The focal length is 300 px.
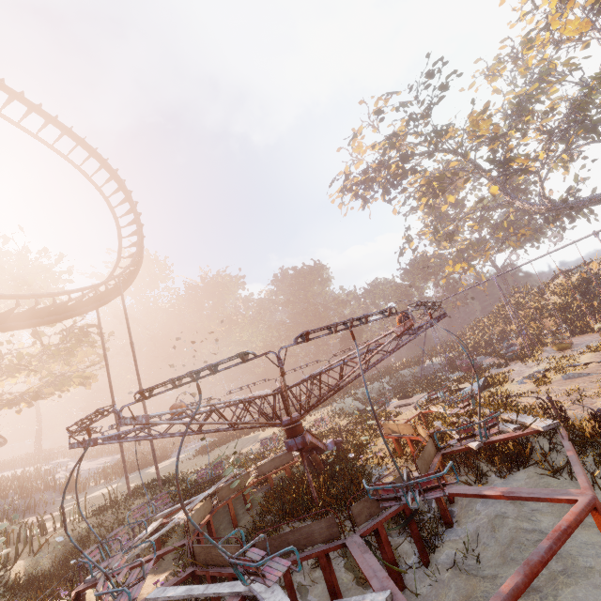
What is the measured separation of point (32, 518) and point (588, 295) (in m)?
42.6

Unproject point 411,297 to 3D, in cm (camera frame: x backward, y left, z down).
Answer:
(-6425, -2379, -70)

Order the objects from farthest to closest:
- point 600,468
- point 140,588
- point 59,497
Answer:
point 59,497
point 600,468
point 140,588

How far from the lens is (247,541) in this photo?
8.19m

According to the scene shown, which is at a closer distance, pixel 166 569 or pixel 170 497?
pixel 166 569

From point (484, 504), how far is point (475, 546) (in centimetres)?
84

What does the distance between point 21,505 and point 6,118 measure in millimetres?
26979

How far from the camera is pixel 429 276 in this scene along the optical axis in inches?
2250

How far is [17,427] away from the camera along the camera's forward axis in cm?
6238

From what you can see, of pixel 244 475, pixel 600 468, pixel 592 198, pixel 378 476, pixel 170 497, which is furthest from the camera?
pixel 592 198

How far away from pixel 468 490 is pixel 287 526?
480 cm

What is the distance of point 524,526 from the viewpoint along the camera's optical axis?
515 cm

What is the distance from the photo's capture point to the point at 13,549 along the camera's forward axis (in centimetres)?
1437

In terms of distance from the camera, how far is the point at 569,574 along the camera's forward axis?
4.10 metres

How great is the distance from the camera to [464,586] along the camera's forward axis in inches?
182

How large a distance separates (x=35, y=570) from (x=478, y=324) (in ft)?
144

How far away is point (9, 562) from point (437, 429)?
52.3ft

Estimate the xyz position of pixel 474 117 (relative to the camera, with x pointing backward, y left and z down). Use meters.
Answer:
(-28.47, -16.50, -17.30)

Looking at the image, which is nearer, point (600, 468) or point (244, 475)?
point (600, 468)

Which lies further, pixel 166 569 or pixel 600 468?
pixel 166 569

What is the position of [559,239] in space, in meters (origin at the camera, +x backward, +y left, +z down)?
(-19.72, -16.98, -3.97)

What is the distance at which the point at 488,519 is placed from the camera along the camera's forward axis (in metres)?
5.65

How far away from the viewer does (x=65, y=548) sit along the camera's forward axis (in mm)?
12664
